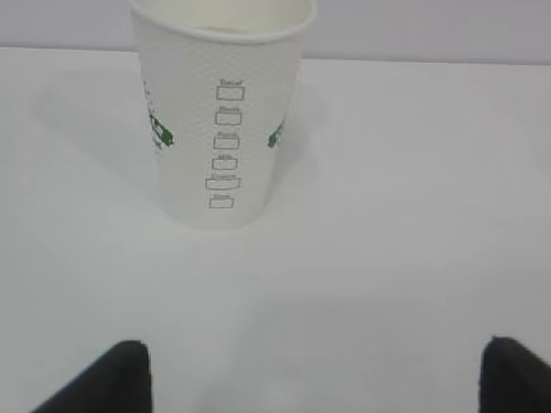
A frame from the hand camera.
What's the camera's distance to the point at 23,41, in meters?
0.498 meters
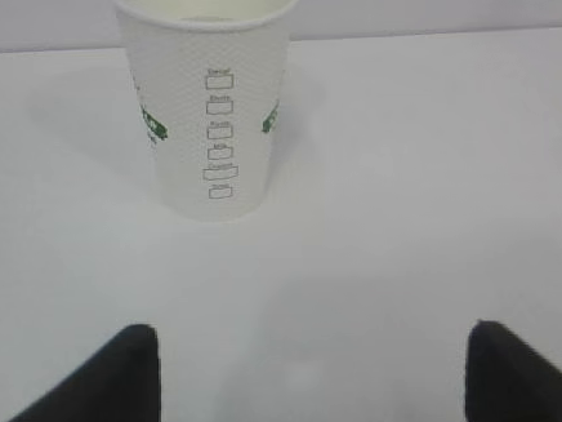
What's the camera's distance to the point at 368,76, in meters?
0.492 meters
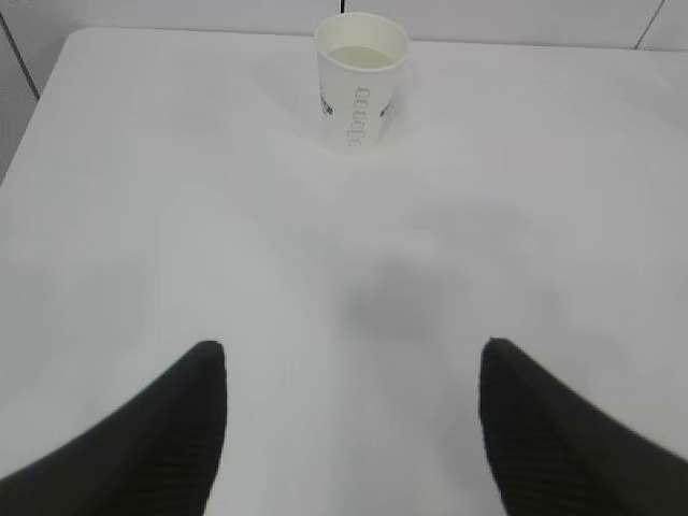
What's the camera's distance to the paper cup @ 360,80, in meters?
0.387 meters
